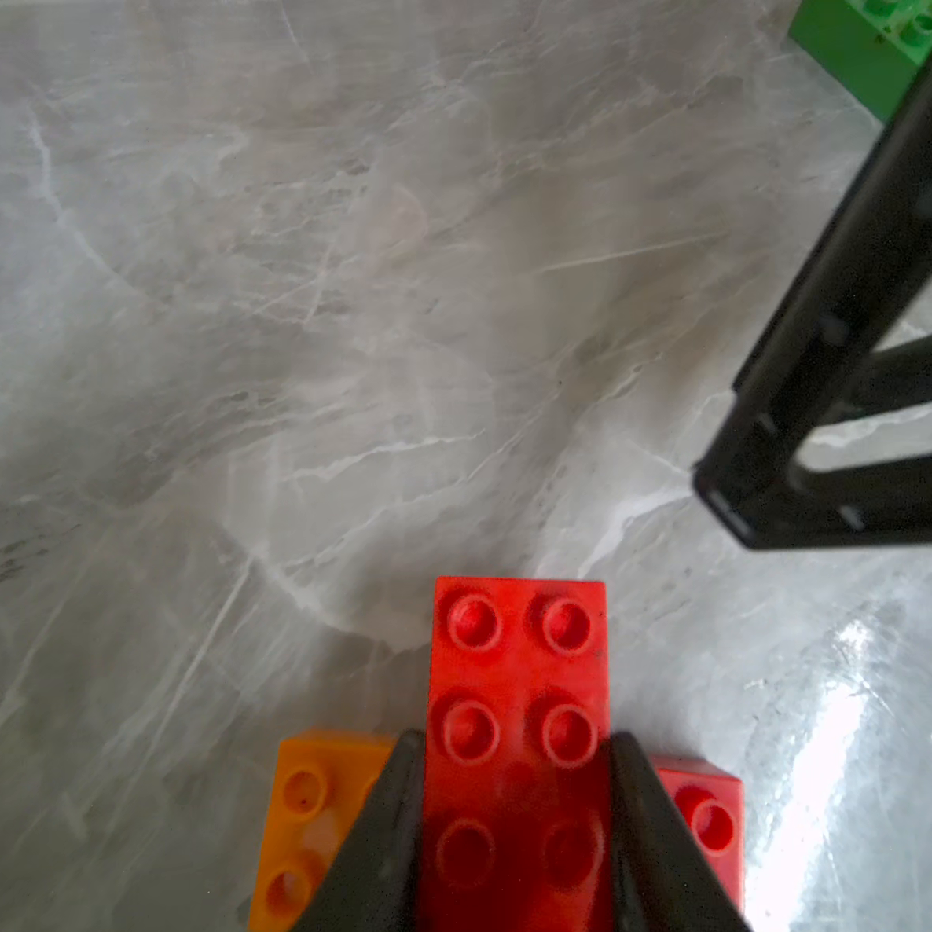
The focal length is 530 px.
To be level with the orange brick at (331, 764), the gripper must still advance 1.0 cm.
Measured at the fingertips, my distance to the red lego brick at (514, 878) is 1.7 cm.
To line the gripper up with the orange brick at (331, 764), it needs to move 3.8 cm to the left.
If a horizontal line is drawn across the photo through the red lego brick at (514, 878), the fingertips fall above it.
